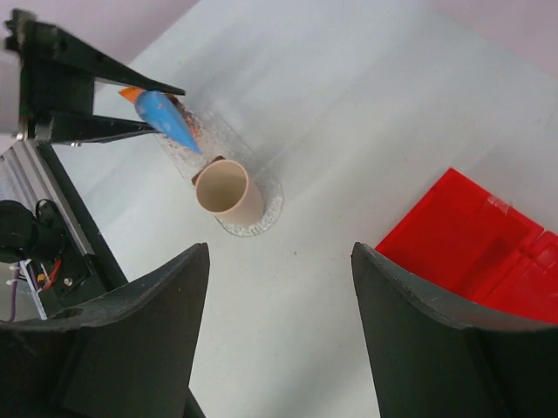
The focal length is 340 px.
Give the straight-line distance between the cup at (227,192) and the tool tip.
388 millimetres
